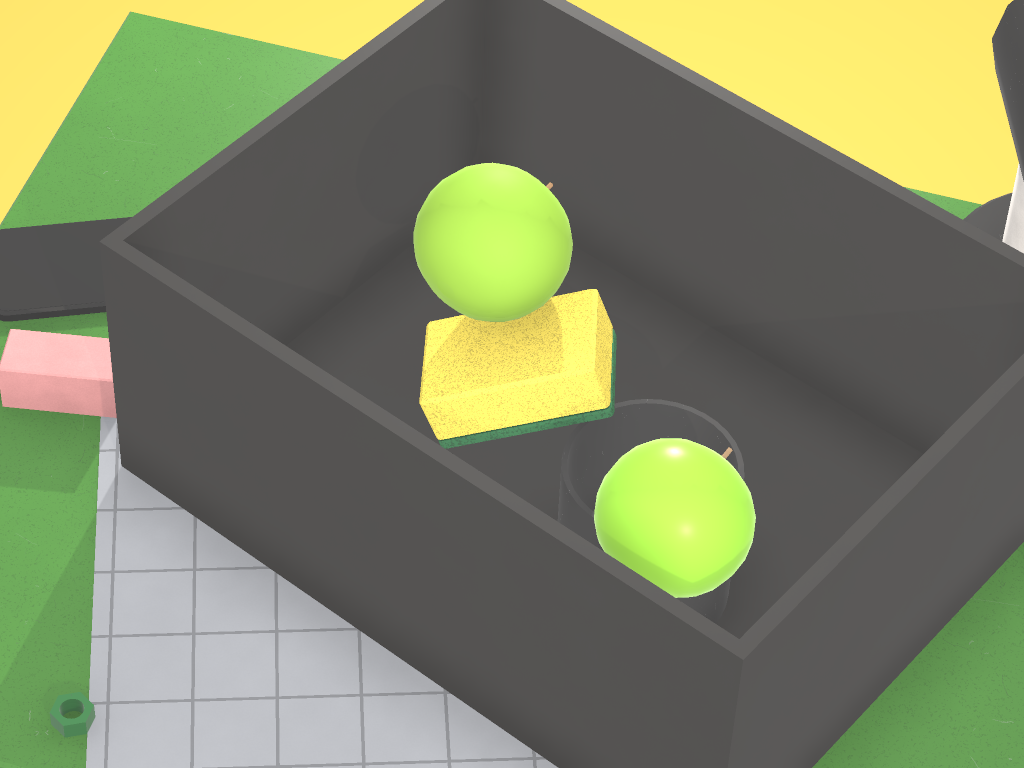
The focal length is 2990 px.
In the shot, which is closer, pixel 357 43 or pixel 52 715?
pixel 52 715

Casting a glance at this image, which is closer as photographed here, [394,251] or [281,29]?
[394,251]

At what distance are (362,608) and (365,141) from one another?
0.881 ft

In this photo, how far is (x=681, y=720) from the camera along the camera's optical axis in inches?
54.67

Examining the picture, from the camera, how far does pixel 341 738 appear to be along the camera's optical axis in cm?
149.8

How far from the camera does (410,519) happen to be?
1.447 m

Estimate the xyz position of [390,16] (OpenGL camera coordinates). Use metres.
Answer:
(-0.116, 0.352, -2.863)

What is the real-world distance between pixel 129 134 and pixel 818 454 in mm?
469

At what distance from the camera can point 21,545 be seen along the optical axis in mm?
1577

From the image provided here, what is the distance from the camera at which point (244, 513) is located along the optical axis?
155.5cm

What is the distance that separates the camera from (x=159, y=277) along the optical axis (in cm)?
147.6

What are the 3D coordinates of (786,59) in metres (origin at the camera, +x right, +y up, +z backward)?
(0.261, 0.308, -2.839)

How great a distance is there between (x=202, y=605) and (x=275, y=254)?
0.199 meters

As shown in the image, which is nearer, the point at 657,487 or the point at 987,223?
the point at 657,487

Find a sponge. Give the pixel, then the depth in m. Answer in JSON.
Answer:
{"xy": [519, 371], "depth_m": 1.506}

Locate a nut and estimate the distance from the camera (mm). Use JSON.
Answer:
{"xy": [68, 706], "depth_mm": 1501}

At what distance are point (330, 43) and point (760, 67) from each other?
408mm

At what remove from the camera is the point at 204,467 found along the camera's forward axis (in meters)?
1.555

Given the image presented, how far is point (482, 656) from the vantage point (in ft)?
4.844
